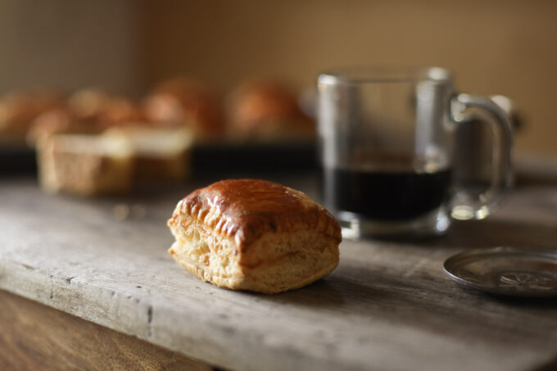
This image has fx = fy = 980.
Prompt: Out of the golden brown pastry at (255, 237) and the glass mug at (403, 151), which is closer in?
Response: Between the golden brown pastry at (255, 237) and the glass mug at (403, 151), the one more in the foreground is the golden brown pastry.

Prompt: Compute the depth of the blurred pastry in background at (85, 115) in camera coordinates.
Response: Along the camera's viewing axis, the blurred pastry in background at (85, 115) is 84.1 centimetres out.

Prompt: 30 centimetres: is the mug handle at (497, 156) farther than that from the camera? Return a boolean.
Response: true

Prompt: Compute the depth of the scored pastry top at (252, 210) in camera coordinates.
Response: The distance between the lens and the scored pastry top at (252, 210) is 47.7 centimetres.

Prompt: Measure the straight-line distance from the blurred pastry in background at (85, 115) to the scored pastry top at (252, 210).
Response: The estimated distance from the scored pastry top at (252, 210) to the blurred pastry in background at (85, 115) is 40.1 centimetres.

